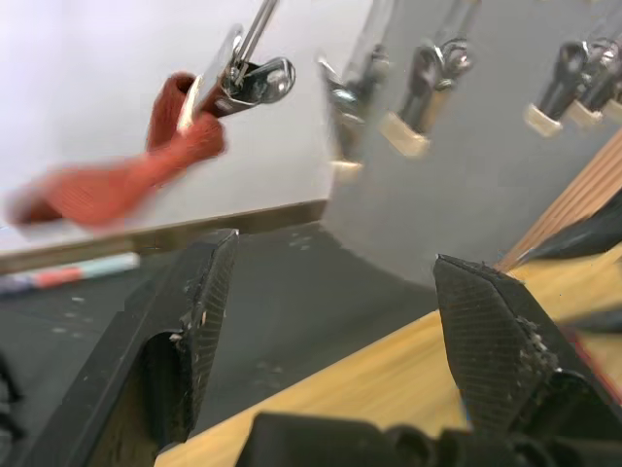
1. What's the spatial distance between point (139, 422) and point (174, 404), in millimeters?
7
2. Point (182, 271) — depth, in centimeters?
7
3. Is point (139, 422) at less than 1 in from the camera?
No
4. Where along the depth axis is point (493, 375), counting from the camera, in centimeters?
7
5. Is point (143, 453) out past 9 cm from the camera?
No
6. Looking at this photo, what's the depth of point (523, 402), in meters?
0.06
